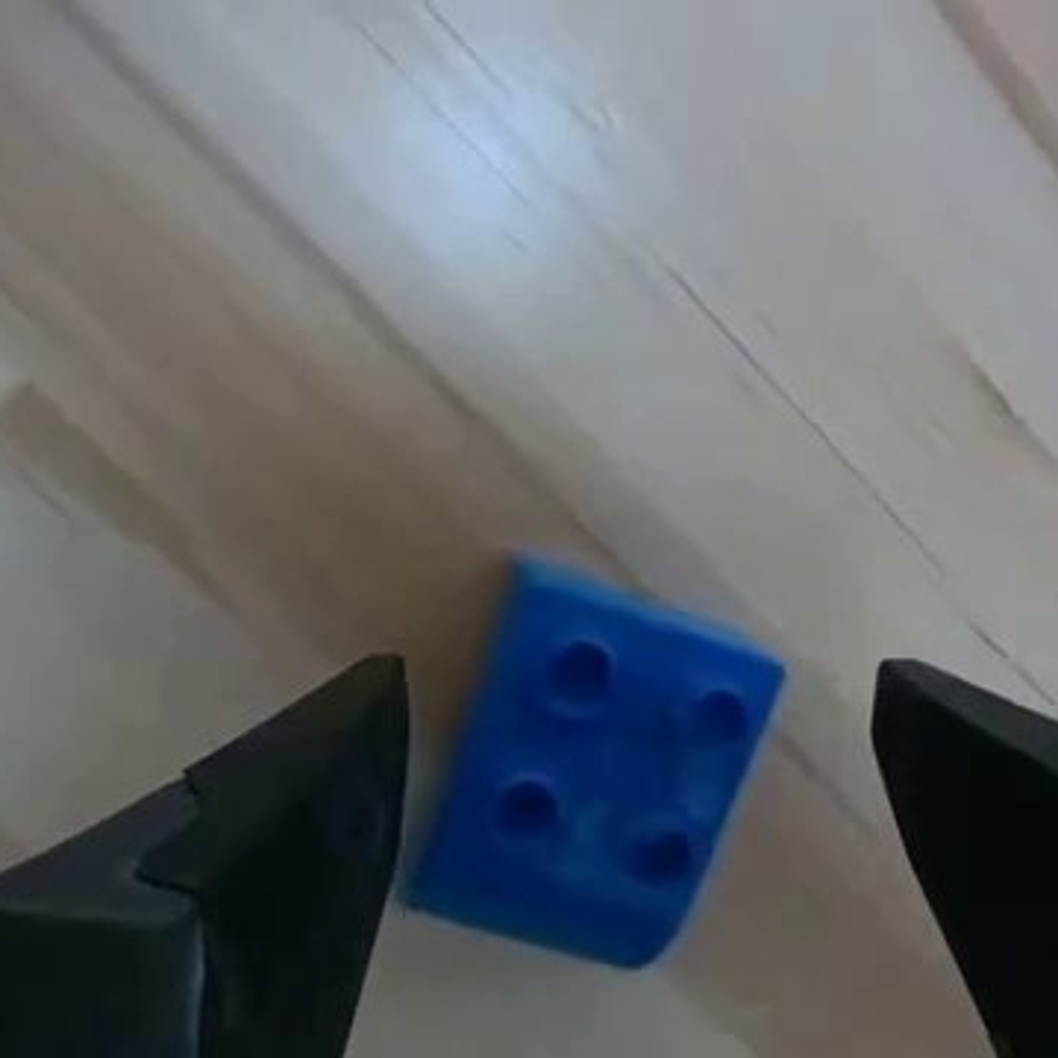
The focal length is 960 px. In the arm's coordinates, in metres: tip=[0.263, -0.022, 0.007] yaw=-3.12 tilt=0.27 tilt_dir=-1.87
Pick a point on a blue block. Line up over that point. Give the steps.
Blue block: pixel (621, 709)
Going straight down, the gripper lands at: (655, 695)
Error right in the picture ~ -0.004 m
Error up in the picture ~ -0.001 m
Picture right, in the arm's axes = (cos(yaw), sin(yaw)) = (cos(-3.12), sin(-3.12)) = (-1.000, -0.022)
Picture up, in the arm's axes = (-sin(yaw), cos(yaw)) = (0.022, -1.000)
Move = error right * picture right + error up * picture up = -0.004 * (-1.000, -0.022) + (-0.001) * (0.022, -1.000) = (0.004, 0.001) m
Goal = tip + move = (0.263, -0.022) + (0.004, 0.001) = (0.267, -0.021) m
Distance to move = sqrt(0.004**2 + 0.001**2) = 0.004 m
Already lined up (within 0.02 m)? 0.004 < 0.02, so yes
